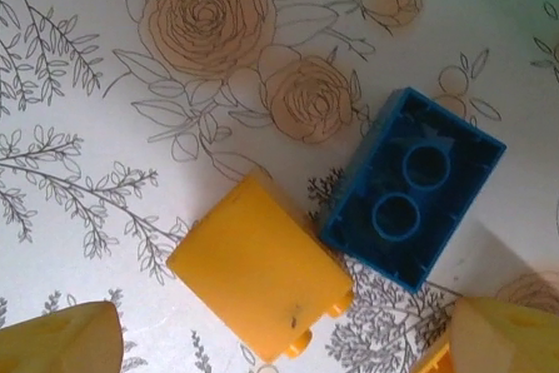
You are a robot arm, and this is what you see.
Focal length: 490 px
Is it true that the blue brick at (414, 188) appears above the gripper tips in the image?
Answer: yep
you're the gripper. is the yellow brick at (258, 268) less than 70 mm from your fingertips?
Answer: yep
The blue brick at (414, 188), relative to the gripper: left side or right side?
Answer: right
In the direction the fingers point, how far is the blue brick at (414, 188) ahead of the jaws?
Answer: 46 mm
